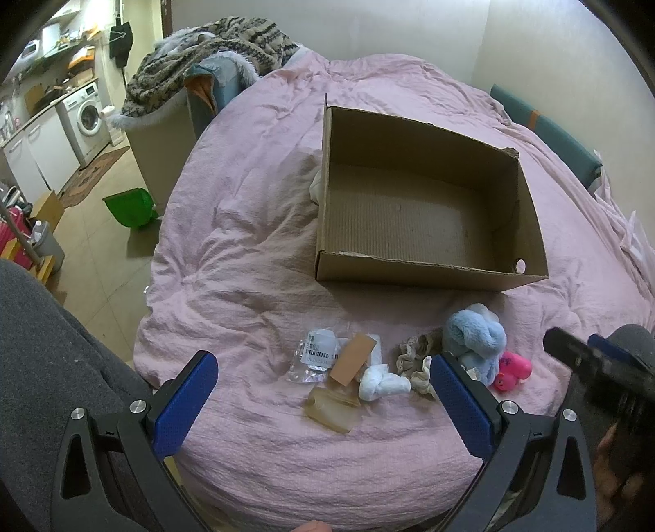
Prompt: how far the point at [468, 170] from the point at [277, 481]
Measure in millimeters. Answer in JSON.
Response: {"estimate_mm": 445}

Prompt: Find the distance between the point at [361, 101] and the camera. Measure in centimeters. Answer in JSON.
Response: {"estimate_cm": 79.2}

